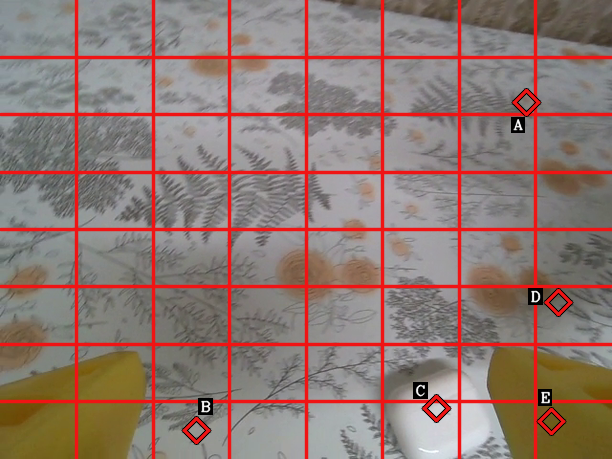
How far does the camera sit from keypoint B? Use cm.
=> That's 20.4 cm.
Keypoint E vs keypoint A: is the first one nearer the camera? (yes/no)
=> Yes
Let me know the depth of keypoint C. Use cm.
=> 21.3 cm or so.
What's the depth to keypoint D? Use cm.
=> About 29.4 cm from the camera.
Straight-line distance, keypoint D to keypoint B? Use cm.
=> Around 28.1 cm.
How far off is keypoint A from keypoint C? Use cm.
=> About 38.8 cm.
